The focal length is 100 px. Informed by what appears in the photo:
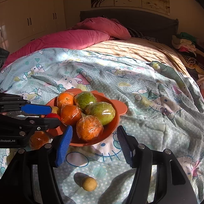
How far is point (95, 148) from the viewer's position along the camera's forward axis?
13.7 centimetres

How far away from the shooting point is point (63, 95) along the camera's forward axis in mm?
192

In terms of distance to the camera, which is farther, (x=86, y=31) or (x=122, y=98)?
(x=86, y=31)

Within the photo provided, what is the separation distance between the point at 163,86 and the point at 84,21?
1.00 metres

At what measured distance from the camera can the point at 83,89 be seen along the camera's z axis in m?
0.25

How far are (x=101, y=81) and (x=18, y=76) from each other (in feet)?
1.16

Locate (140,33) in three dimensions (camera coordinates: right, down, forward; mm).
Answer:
(672, -1132, 1200)

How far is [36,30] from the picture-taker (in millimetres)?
1381

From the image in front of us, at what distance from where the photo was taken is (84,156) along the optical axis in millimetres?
131

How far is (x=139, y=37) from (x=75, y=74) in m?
1.52

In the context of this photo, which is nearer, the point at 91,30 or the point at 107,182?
the point at 107,182

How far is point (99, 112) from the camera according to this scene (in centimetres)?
15.1

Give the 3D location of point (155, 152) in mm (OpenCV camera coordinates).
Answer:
(48, 43, 67)

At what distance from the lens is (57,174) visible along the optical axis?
0.11m

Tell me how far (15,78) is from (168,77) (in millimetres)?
632

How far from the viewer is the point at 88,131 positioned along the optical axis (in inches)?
4.80

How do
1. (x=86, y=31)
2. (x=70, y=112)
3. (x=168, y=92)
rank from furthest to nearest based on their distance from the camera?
1. (x=86, y=31)
2. (x=168, y=92)
3. (x=70, y=112)
